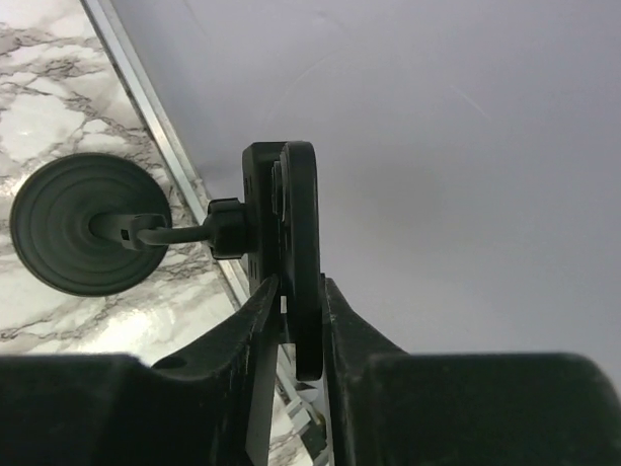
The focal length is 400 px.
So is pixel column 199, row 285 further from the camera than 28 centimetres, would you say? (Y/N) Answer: Y
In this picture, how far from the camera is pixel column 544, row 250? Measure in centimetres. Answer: 18.3 centimetres
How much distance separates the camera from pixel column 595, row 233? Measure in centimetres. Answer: 16.3 centimetres
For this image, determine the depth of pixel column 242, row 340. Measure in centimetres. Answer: 8.9 centimetres
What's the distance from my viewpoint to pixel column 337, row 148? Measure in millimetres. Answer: 246 millimetres
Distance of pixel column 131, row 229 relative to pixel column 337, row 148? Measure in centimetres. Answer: 12.7 centimetres
